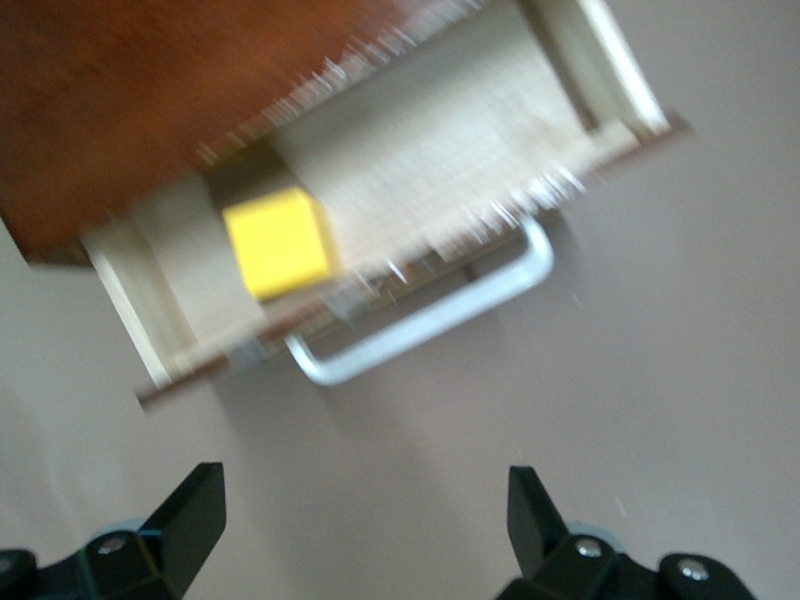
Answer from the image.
Operator: If you push the handle at (x=479, y=296) sideways from its left side, as seen from the camera, does it move away from the gripper or toward the gripper?
Robot: away from the gripper
Operator: A stop to keep the yellow block at (x=279, y=231) from being shoved away by the gripper should go on which side of the yellow block at (x=279, y=231), left or right, in the camera's view?
Robot: left
